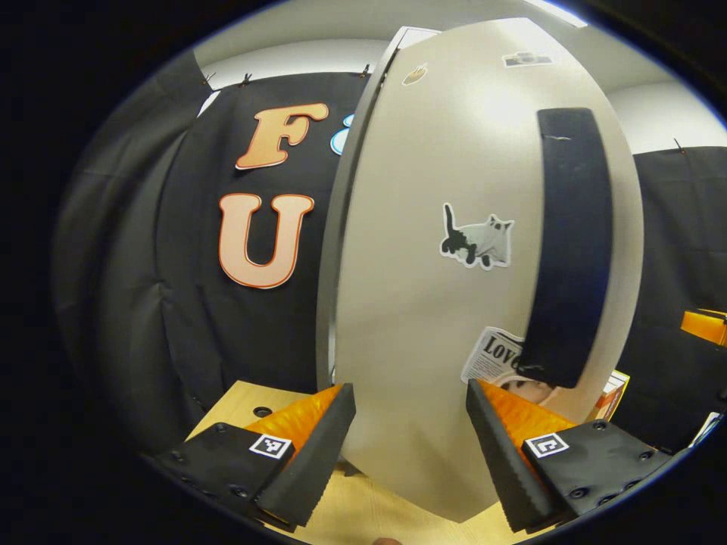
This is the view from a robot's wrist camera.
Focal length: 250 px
Query: Depth estimate for the point at <367, 98>, please.
1. 35.7 centimeters
2. 24.7 centimeters
3. 51.6 centimeters
Result: 2
Query: Range to the point at <341, 241>?
1. 38.8 centimeters
2. 26.6 centimeters
Result: 2
Query: From the camera's point of view, which is nearer: the point at <341, 272> or the point at <252, 303>?
1. the point at <252, 303>
2. the point at <341, 272>
Result: 2
Query: In this picture, how far from the camera is the point at <537, 411>?
1. 7.6 centimeters
2. 44.5 centimeters
3. 13.7 centimeters
4. 24.7 centimeters
Result: 1
